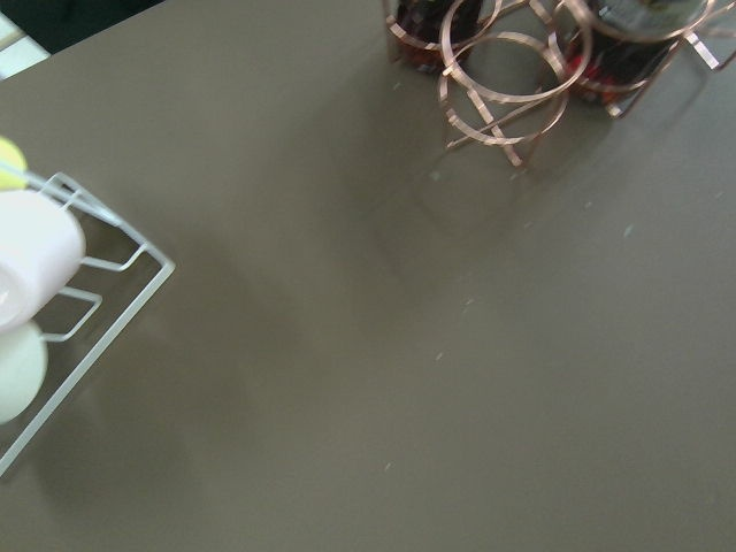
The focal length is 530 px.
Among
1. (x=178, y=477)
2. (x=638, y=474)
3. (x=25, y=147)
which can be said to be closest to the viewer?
(x=638, y=474)

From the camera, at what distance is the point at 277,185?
1.442ft

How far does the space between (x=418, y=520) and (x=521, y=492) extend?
76mm

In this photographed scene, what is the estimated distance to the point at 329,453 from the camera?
397 mm

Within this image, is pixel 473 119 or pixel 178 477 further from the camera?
pixel 473 119

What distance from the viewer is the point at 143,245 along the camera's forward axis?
1.426 feet

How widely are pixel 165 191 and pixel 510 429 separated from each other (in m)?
0.334

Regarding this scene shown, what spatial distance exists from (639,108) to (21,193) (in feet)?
1.465

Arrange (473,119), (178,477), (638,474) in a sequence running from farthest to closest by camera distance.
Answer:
(473,119) > (178,477) > (638,474)

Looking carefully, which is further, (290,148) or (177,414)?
(290,148)

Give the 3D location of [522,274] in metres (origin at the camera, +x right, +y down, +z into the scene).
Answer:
(0.117, -0.004, 0.408)

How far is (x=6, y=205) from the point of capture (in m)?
0.304

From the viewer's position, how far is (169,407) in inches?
16.32

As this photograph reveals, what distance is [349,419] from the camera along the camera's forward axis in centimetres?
40.0

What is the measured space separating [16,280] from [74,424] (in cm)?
18.6

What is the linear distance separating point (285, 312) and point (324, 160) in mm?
129

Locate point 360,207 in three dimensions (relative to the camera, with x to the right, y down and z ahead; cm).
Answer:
(-0.6, -5.8, 43.0)

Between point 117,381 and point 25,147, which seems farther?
point 25,147

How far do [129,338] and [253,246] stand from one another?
0.404 ft

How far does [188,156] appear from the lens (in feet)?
1.483

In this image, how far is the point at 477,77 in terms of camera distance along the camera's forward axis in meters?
0.440

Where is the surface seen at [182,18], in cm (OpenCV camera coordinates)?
(-16.7, -23.3, 47.7)

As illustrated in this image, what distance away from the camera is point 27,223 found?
0.300 m
